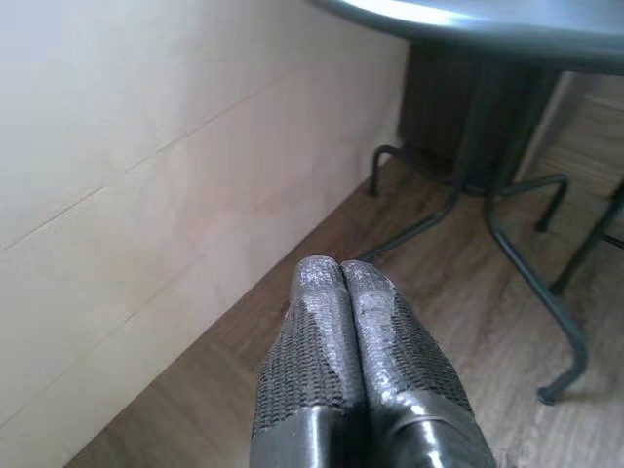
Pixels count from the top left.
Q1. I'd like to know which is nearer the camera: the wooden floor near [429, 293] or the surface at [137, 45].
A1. the surface at [137, 45]

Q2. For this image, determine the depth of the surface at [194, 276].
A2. 75.6 centimeters

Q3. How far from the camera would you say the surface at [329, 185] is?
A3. 99.9 centimeters

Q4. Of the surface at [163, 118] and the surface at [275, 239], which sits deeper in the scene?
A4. the surface at [275, 239]

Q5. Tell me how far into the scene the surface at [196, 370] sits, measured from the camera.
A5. 81.4 centimeters

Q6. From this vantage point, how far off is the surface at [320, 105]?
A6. 81.0 centimeters

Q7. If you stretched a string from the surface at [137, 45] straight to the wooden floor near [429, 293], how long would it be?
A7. 71.9 centimeters

